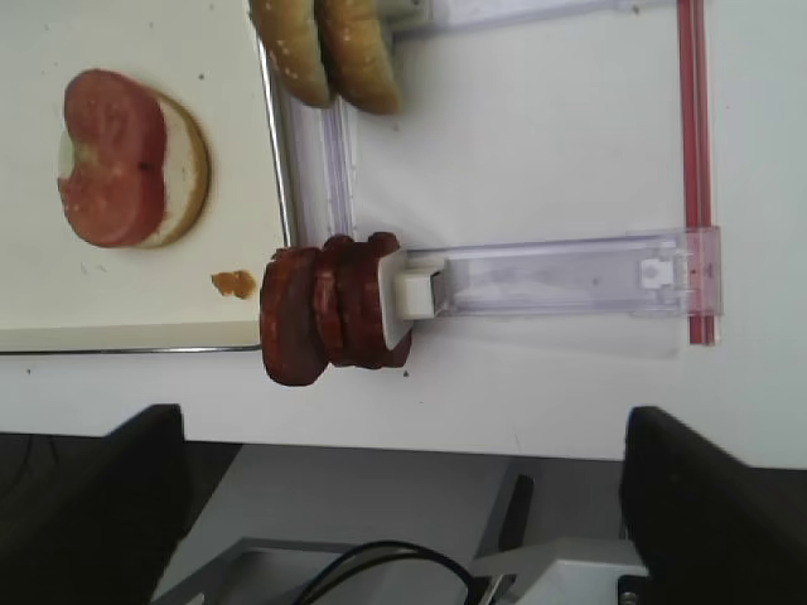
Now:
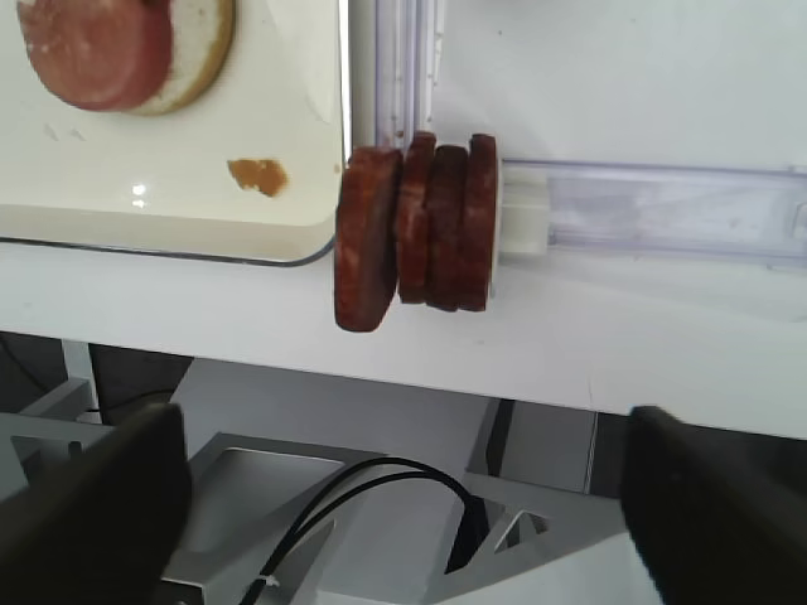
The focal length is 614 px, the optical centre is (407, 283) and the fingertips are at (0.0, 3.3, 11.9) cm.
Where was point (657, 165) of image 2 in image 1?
[527, 242]
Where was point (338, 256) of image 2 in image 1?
[262, 323]
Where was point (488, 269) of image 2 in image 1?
[382, 327]
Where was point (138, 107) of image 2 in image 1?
[142, 242]
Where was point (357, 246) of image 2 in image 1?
[274, 314]
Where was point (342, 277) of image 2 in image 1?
[266, 339]
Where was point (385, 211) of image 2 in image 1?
[303, 291]
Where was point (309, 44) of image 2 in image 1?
[263, 184]
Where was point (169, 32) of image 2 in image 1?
[162, 186]
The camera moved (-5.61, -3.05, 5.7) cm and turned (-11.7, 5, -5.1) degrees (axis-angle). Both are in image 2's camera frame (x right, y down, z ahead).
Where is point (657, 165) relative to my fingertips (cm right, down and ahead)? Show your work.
In image 1: (527, 242)
Lens distortion: small
With the camera's turn undone = (527, 242) rotated by (11.7, -5, 5.1) degrees = (484, 123)
Parallax in x = 484 - 657 = -173 px
Pixels from centre = 484 - 407 = 77 px
Depth = (focal length * move right - pixels from centre * move ahead) / parallax = (614 * (-5.61) - 77 * 5.7) / (-173) = (-3444.54 - 438.9) / (-173) = -3883.44 / (-173) = 22.4 cm
Right of the camera = (x - centre x) * depth / focal length = (657 - 407) * 22.4 / 614 = 9.1 cm
Down from the camera = (y - centre y) * depth / focal length = (165 - 283) * 22.4 / 614 = -4.3 cm
Offset = (right, down, depth) - fingertips = (9.1, -4.3, 22.4) - (0.0, 3.3, 11.9) = (9.1, -7.6, 10.5) cm
If I closed now, would that point be between the fingertips? no
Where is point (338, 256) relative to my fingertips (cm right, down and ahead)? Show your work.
In image 1: (262, 323)
Lens distortion: small
With the camera's turn undone = (262, 323) rotated by (11.7, -5, 5.1) degrees = (205, 180)
Parallax in x = 205 - 338 = -133 px
Pixels from centre = 205 - 407 = -202 px
Depth = (focal length * move right - pixels from centre * move ahead) / parallax = (614 * (-5.61) - (-202) * 5.7) / (-133) = (-3444.54 - (-1151.4)) / (-133) = -2293.14 / (-133) = 17.2 cm
Right of the camera = (x - centre x) * depth / focal length = (338 - 407) * 17.2 / 614 = -1.9 cm
Down from the camera = (y - centre y) * depth / focal length = (256 - 283) * 17.2 / 614 = -0.8 cm
Offset = (right, down, depth) - fingertips = (-1.9, -0.8, 17.2) - (0.0, 3.3, 11.9) = (-1.9, -4.1, 5.3) cm
If I closed now, would that point be between the fingertips? no
